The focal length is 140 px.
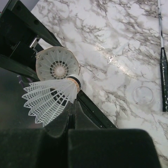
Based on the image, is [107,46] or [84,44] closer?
[107,46]

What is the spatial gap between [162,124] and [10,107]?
0.650 m

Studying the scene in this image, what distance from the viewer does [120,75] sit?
50.3 centimetres

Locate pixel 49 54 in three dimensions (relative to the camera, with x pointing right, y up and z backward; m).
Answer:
(-0.053, 0.046, -0.211)

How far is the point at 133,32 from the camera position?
1.671ft

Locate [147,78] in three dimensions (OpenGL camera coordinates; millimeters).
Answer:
(216, 21, -470)

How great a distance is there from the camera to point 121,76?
50.1 cm

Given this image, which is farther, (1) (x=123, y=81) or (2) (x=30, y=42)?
(1) (x=123, y=81)

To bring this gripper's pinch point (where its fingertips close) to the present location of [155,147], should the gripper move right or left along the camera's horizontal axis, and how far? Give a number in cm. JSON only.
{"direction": "right", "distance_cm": 2.7}

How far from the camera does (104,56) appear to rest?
535 mm

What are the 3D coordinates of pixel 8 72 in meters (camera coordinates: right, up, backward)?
(-0.395, 0.061, -0.701)

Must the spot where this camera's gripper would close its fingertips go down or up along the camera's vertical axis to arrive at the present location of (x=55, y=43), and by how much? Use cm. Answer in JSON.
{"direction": "up", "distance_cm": 9.5}

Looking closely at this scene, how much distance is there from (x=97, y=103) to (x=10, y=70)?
0.348 metres

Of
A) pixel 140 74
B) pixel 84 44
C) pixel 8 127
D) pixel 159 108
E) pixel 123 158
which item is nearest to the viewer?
pixel 123 158

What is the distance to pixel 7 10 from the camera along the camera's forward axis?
21.0 centimetres

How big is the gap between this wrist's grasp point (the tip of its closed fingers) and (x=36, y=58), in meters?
0.103

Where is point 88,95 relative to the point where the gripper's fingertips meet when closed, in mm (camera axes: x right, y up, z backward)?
(28, -25, -386)

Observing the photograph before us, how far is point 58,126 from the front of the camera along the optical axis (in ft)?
0.259

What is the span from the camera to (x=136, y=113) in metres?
0.466

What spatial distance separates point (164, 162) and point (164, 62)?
305mm

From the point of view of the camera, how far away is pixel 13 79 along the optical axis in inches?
26.81

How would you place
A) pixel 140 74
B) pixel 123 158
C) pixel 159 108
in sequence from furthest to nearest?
1. pixel 140 74
2. pixel 159 108
3. pixel 123 158

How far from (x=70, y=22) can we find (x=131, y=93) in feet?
1.327

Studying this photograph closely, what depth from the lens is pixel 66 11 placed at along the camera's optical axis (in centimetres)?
63.0

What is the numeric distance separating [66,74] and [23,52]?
0.119m

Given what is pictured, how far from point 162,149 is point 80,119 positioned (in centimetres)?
45.2

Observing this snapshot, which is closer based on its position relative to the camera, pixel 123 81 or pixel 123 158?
pixel 123 158
